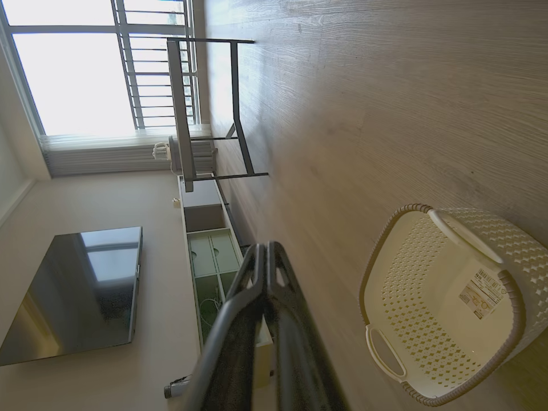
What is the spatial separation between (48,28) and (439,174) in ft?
13.15

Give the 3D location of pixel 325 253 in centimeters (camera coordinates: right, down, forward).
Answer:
(18.7, 18.0, 105.7)

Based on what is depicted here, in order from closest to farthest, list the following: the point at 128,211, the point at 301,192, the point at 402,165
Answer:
the point at 402,165
the point at 301,192
the point at 128,211

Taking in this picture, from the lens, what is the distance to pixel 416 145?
0.61 metres

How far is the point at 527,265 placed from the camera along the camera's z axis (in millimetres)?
345

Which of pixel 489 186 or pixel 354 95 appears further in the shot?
pixel 354 95

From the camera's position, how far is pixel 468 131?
496 mm

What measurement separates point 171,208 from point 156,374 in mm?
1769

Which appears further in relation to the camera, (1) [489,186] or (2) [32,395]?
(2) [32,395]

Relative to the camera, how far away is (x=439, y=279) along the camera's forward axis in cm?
55.6

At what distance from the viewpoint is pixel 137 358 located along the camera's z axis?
163.7 cm

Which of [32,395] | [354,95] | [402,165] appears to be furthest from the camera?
[32,395]

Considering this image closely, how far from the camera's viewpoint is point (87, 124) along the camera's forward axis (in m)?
3.45

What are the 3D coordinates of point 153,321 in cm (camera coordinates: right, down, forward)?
(-79.7, 77.5, 185.8)

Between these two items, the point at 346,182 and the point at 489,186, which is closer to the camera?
the point at 489,186

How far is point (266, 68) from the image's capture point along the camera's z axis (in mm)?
1469

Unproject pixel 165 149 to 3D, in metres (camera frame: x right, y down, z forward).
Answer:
(-1.339, -0.686, 3.467)

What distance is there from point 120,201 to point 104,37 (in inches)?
73.36

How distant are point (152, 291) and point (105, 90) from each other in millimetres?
2644

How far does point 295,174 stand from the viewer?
1.25 metres

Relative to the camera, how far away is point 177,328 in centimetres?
182.6

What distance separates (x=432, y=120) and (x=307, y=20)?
2.234ft

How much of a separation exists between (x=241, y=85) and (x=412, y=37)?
5.028 feet
